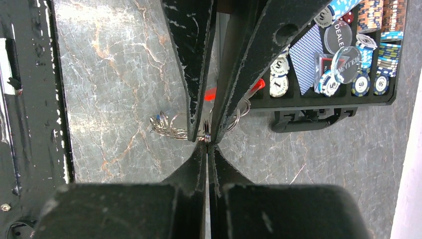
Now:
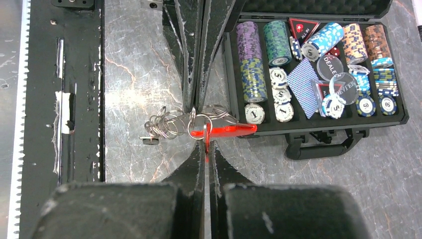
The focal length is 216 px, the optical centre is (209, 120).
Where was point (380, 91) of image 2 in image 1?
[380, 70]
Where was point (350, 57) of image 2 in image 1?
[363, 26]
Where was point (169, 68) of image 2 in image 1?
[147, 14]
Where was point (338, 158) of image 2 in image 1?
[318, 130]
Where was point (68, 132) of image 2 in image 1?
[13, 92]
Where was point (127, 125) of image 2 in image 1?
[93, 87]
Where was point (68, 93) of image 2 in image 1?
[3, 39]
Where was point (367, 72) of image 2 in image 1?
[374, 47]
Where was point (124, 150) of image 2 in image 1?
[91, 117]
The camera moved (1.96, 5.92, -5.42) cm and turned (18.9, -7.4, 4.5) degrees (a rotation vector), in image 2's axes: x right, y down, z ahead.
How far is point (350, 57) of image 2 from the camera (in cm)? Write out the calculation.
Same point in image 1: (363, 26)
Lens distortion: small
With the camera's turn undone = (363, 26) rotated by (-18.9, 7.4, -4.5) degrees = (386, 85)
Shift in x = 386 - 350 = 36 px
Pixels from centre = 386 - 209 = 177 px
Depth = (focal length * move right - pixels from centre * move ahead) / shift = (216 * 1.96 - 177 * (-5.42)) / 36 = (423.36 - (-959.34)) / 36 = 1382.7 / 36 = 38.4 cm
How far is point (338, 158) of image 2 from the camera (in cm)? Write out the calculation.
Same point in image 1: (318, 130)
Lens distortion: small
With the camera's turn undone = (318, 130) rotated by (-18.9, 7.4, -4.5) degrees = (369, 198)
Shift in y = 198 - 158 = 40 px
Pixels from centre = 198 - 120 = 78 px
Depth = (focal length * move down - pixels from centre * move ahead) / shift = (216 * 5.92 - 78 * (-5.42)) / 40 = (1278.72 - (-422.76)) / 40 = 1701.48 / 40 = 42.5 cm
